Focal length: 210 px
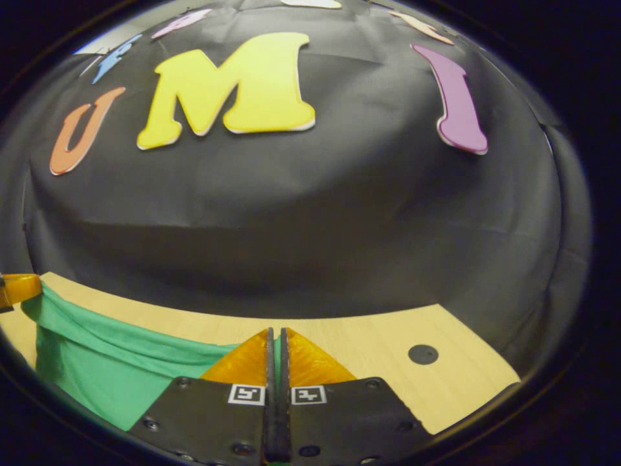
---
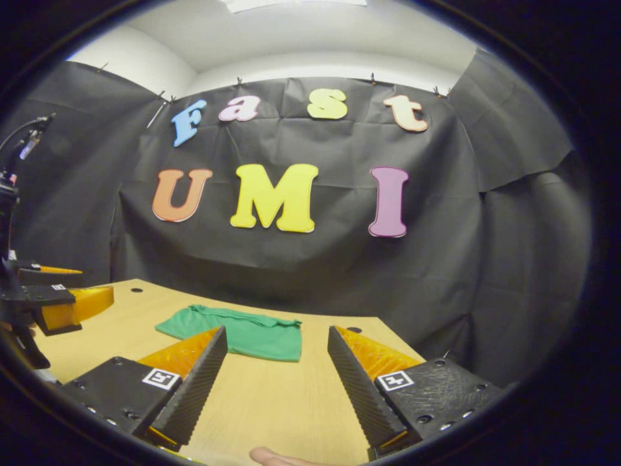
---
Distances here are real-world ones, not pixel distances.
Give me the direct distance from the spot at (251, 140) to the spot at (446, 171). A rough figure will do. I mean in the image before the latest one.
~34 centimeters
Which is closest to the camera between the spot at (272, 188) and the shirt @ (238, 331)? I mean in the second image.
The shirt @ (238, 331)
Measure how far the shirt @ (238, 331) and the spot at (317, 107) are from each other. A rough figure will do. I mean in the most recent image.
~111 centimeters
